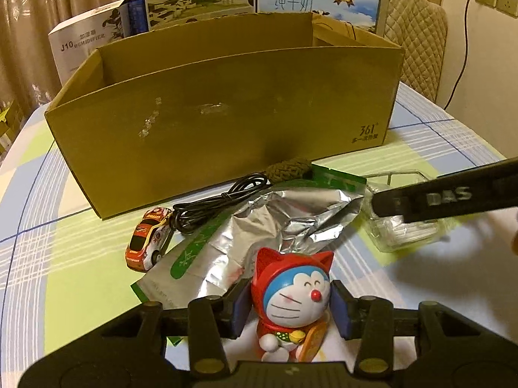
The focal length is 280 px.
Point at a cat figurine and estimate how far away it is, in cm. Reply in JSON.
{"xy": [290, 285], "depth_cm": 13.3}
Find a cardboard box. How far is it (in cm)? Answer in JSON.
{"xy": [164, 114], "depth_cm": 19.3}
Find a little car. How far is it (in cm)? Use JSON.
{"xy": [151, 234], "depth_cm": 20.9}
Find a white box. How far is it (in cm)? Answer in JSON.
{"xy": [97, 29], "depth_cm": 28.1}
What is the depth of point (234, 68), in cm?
18.9
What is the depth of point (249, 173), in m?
0.278
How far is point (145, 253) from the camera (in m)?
0.200
